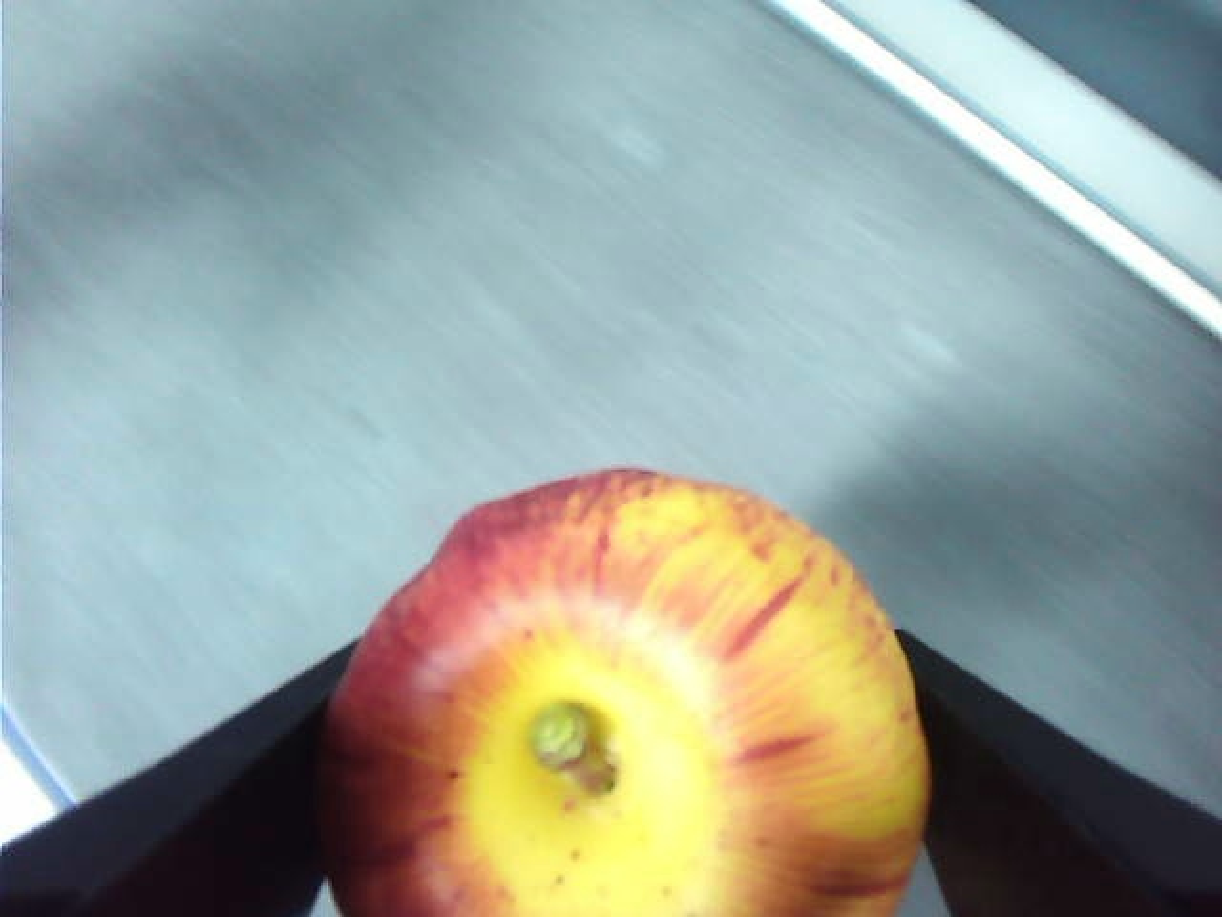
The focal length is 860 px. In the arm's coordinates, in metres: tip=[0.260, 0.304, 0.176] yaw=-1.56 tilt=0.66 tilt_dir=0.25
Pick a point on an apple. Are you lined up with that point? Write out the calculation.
Apple: pixel (627, 702)
Going straight down, the gripper lands at: (633, 662)
Error right in the image ≈ 0.006 m
Error up in the image ≈ -0.005 m
Image right, in the arm's axes = (cos(yaw), sin(yaw)) = (cos(-1.56), sin(-1.56)) = (0.011, -1.000)
Image up, in the arm's axes = (-sin(yaw), cos(yaw)) = (1.000, 0.011)
Move = error right × image right + error up × image up = 0.006 × (0.011, -1.000) + (-0.005) × (1.000, 0.011) = (-0.005, -0.006) m
Goal = tip + move = (0.260, 0.304) + (-0.005, -0.006) = (0.255, 0.298) m
Distance to move = √((-0.005)² + (-0.006)²) = 0.008 m
Lined up (within 0.02 m)? 0.008 < 0.02, so yes
